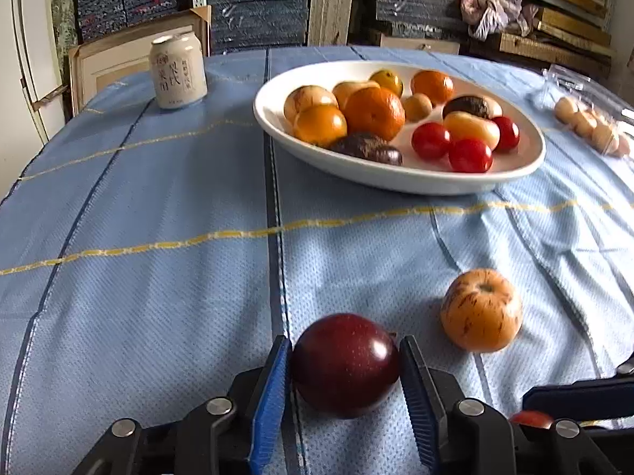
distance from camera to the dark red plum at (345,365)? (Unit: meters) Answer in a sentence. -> Seen from the camera, the dark red plum at (345,365) lies at a depth of 0.105 m.
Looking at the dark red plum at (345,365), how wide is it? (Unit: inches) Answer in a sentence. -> Side to side, the width of the dark red plum at (345,365) is about 1.5 in.
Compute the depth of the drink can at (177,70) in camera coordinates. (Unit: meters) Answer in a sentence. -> From the lens, the drink can at (177,70) is about 0.289 m away.
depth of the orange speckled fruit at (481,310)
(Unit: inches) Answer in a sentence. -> The distance from the camera to the orange speckled fruit at (481,310) is 5.0 in.
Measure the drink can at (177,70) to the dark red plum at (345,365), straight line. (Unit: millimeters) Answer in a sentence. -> The actual distance between the drink can at (177,70) and the dark red plum at (345,365) is close to 361 mm.
